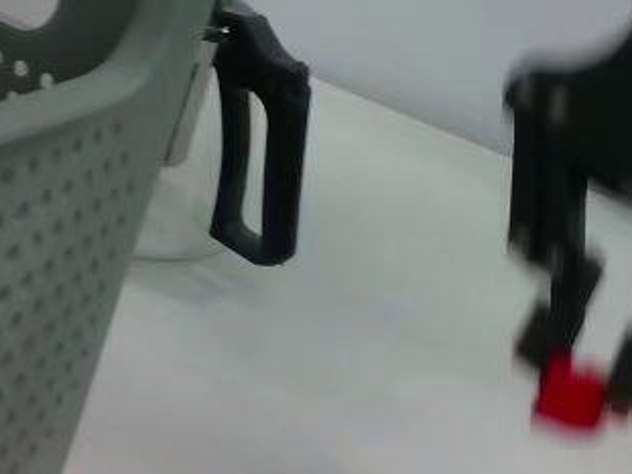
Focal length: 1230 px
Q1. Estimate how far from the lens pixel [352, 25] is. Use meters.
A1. 0.935 meters

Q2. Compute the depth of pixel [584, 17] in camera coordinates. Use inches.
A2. 34.7 inches

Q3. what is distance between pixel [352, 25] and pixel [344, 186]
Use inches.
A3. 9.3 inches

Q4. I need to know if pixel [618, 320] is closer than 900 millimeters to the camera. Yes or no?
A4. yes

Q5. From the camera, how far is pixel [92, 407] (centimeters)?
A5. 43.9 centimeters

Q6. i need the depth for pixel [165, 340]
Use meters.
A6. 0.499 meters

